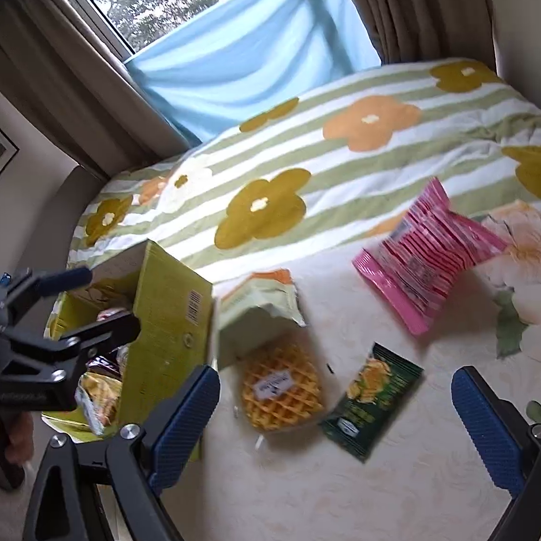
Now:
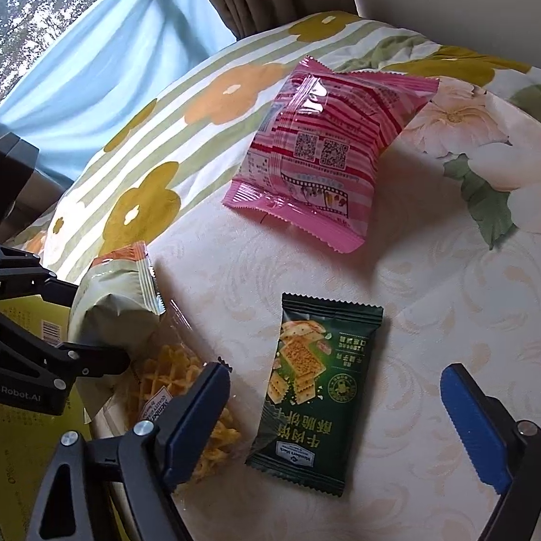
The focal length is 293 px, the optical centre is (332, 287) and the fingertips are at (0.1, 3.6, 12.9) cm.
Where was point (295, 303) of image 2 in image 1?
[379, 349]
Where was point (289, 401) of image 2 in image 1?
[356, 399]
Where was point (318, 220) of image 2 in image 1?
[407, 306]
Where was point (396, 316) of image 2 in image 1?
[429, 376]
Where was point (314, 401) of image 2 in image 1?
[370, 404]
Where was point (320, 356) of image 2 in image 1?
[382, 383]
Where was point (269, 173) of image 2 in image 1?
[388, 266]
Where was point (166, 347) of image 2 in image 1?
[294, 345]
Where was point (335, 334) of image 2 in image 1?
[394, 374]
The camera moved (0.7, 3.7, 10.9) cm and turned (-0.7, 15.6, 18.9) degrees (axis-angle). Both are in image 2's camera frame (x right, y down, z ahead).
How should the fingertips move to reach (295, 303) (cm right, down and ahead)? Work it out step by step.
Match in image 1: (379, 349)
Lens distortion: small
With the camera's turn undone = (379, 349) rotated by (0.7, -15.6, -18.9) degrees = (317, 339)
Disparity in y = 339 − 303 = 36 px
Pixels from centre = 339 − 287 = 52 px
Depth = (focal length × move down − pixels from centre × move ahead) ÷ disparity = (293 × 3.7 − 52 × 10.9) ÷ 36 = (1084.1 − 566.8) ÷ 36 = 517.3 ÷ 36 = 14.4 cm
Right of the camera = (x − centre x) × depth ÷ focal length = (295 − 332) × 14.4 ÷ 293 = -1.8 cm
Down from the camera = (y − centre y) × depth ÷ focal length = (303 − 287) × 14.4 ÷ 293 = 0.8 cm
Offset = (right, down, depth) − fingertips = (-1.8, 0.8, 14.4) − (0.1, 3.6, 12.9) = (-1.9, -2.8, 1.5) cm
Would the fingertips close on that exact spot? no
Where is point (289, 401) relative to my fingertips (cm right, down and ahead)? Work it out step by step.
Match in image 1: (356, 399)
Lens distortion: too large to triangulate
Estimated depth ≈ 12.6 cm
Right of the camera ≈ -2.0 cm
Down from the camera ≈ 5.2 cm
Offset = (right, down, depth) − fingertips = (-2.0, 5.2, 12.6) − (0.1, 3.6, 12.9) = (-2.1, 1.6, -0.3) cm
Would the fingertips close on that exact spot? maybe
